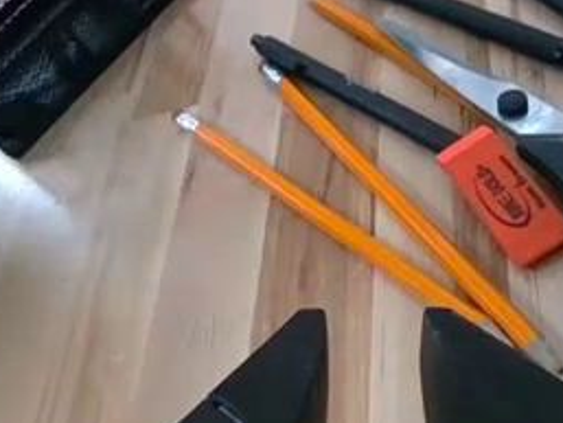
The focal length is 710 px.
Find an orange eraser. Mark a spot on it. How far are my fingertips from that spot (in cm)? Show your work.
Where the fingertips would meet: pixel (388, 347), depth: about 11.0 cm
Orange eraser: pixel (507, 189), depth: about 22.5 cm
Forward = object depth - fingertip depth = 22.5 - 11.0 = 11.5 cm
Right of the fingertips: about 4.8 cm
Down from the fingertips: about -3.0 cm
Distance = sqrt(forward^2 + right^2 + down^2) = sqrt(11.5^2 + 4.8^2 + (-3.0)^2) = 12.8 cm
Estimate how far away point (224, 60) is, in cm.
34.1
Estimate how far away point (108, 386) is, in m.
0.259
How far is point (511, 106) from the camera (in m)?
0.238
